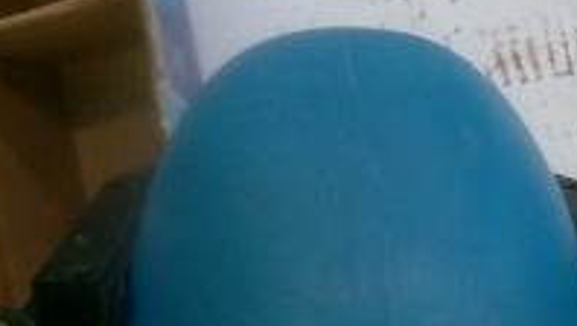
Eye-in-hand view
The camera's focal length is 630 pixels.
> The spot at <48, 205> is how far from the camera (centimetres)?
36.0
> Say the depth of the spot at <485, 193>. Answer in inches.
3.0
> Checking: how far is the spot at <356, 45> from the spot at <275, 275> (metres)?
0.039
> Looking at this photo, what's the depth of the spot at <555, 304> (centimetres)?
7.2
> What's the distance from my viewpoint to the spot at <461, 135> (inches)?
3.2
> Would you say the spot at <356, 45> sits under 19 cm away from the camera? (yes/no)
yes
